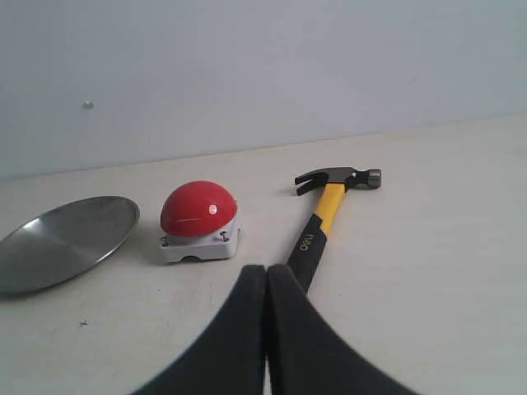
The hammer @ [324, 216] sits 13.7 inches from the gripper's fingertips.
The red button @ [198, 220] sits 13.3 inches from the gripper's fingertips.
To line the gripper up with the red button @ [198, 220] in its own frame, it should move 2.7 inches to the left and 4.8 inches down.
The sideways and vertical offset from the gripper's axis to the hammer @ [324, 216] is 2.8 inches to the right and 4.9 inches down.
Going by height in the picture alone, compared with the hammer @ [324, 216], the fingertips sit lower.
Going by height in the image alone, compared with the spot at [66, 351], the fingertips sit higher.
